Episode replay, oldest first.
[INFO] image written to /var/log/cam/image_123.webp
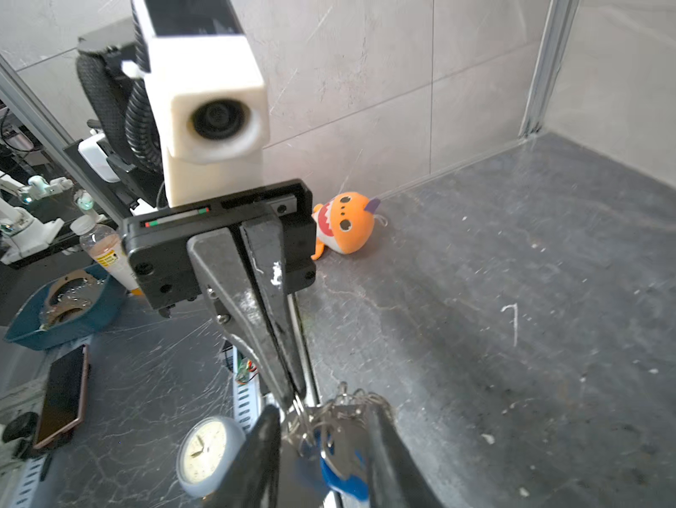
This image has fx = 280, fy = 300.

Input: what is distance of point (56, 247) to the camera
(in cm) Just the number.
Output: 93.5
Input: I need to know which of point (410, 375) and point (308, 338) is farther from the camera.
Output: point (308, 338)
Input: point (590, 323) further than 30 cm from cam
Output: yes
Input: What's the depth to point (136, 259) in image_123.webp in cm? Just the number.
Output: 12.6
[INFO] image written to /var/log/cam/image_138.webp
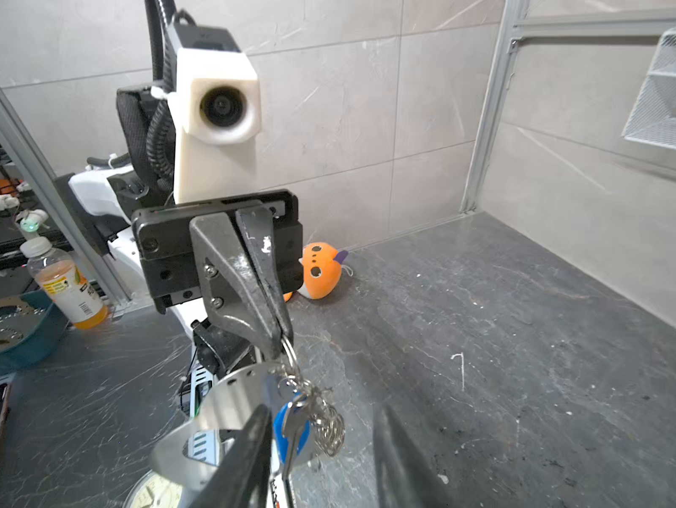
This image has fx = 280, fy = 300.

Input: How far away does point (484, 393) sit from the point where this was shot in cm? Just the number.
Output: 46.4
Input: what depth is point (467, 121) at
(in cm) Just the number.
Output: 80.2
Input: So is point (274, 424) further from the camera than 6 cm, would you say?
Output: yes
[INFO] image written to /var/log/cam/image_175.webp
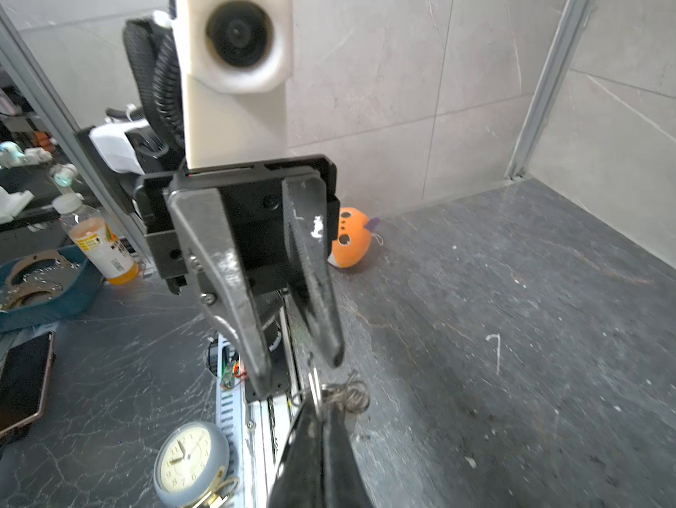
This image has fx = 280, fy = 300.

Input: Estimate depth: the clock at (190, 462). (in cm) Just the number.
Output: 34.4
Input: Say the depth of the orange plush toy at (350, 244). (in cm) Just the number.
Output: 56.0
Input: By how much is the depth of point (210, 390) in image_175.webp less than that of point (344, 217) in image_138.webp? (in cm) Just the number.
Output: 36.4
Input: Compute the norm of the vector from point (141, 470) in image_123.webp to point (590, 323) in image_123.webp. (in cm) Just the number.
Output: 68.3
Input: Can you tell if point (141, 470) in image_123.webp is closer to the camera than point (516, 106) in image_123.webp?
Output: yes
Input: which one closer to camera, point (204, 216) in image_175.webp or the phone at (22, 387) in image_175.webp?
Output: point (204, 216) in image_175.webp
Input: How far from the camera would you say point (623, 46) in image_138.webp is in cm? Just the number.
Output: 54.6
